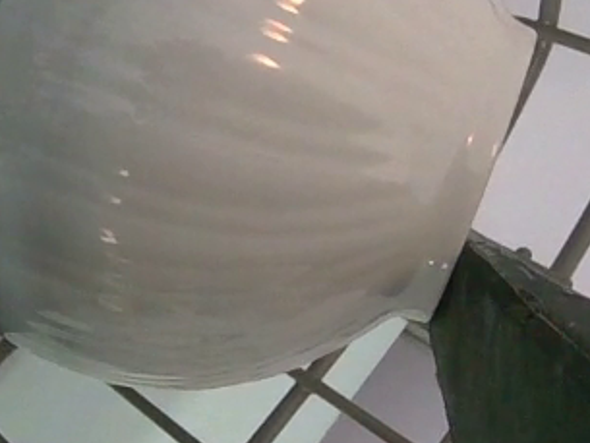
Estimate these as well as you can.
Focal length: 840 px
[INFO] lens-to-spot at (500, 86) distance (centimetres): 12
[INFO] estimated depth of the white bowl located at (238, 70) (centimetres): 10
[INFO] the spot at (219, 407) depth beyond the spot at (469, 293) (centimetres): 22
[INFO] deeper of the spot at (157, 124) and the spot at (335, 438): spot at (335, 438)
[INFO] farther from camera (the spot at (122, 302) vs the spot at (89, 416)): spot at (89, 416)
